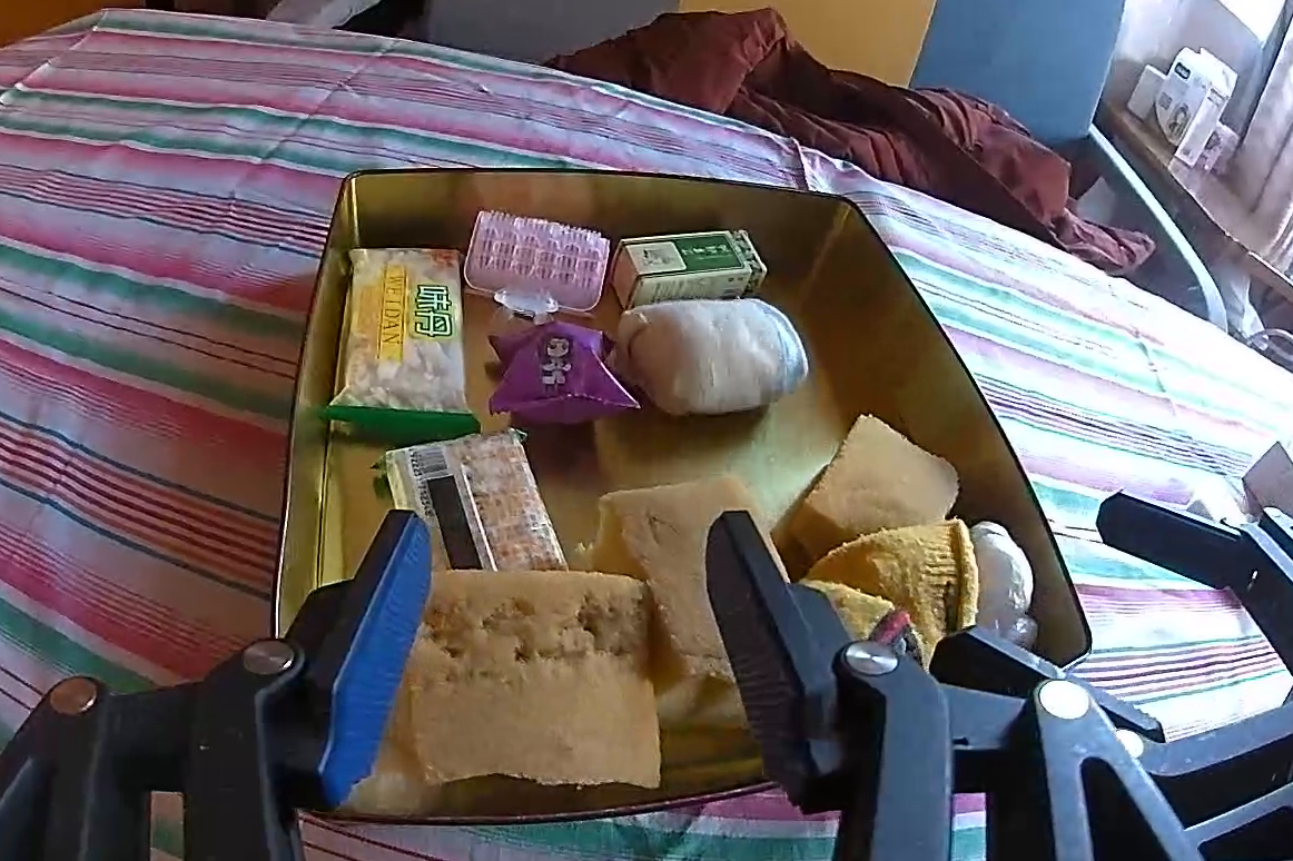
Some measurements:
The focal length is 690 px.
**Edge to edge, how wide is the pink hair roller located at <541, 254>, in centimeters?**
6.5 cm

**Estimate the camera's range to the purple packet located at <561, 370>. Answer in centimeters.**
26.7 cm

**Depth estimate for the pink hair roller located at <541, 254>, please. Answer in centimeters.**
31.6 cm

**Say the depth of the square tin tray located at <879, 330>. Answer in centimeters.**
33.3 cm

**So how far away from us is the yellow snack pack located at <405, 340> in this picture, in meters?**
0.280 m

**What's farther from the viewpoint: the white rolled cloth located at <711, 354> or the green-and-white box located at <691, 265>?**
the green-and-white box

